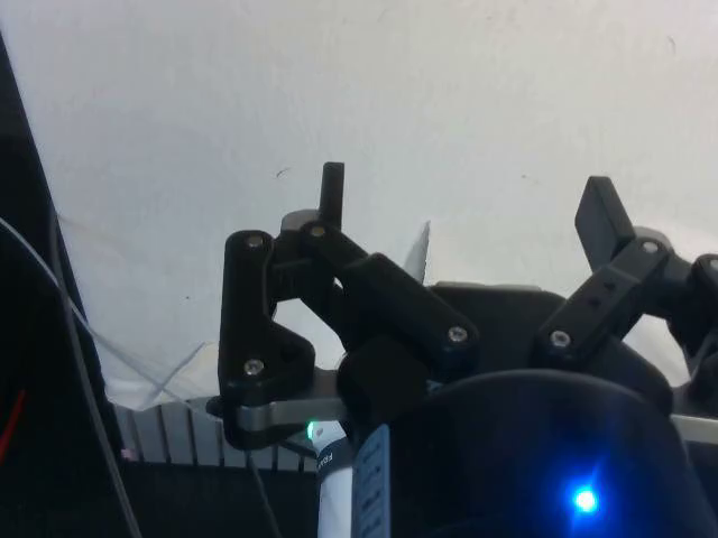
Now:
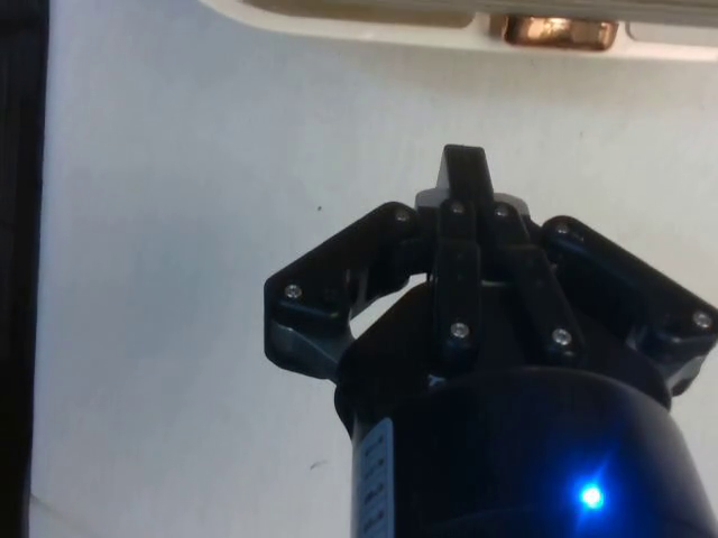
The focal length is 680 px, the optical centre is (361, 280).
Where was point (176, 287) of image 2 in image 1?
[113, 23]
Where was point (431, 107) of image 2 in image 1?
out of view
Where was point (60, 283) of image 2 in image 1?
[17, 35]
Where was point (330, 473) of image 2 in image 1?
[293, 180]
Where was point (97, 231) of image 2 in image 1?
out of view
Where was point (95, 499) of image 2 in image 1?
[111, 223]
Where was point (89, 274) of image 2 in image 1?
[37, 22]
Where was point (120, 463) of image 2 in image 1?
[120, 191]
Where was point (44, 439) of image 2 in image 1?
[53, 178]
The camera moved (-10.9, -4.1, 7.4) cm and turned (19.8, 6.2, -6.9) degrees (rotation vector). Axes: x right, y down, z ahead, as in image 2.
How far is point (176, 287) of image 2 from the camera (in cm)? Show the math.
In image 1: (113, 23)
Lens distortion: small
Corrected for the turn = (113, 23) rotated by (-19.8, -6.2, 6.9) degrees = (66, 233)
Parallax in x = 66 - 176 = -110 px
Pixels from centre = 66 - 361 = -295 px
Depth = (focal length * move right - pixels from centre * move ahead) / parallax = (680 * (-10.9) - (-295) * 7.4) / (-110) = (-7412 - (-2183)) / (-110) = -5229 / (-110) = 47.5 cm
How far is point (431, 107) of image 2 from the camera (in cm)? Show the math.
In image 1: out of view, so can't triangulate
Depth ≈ 42.7 cm
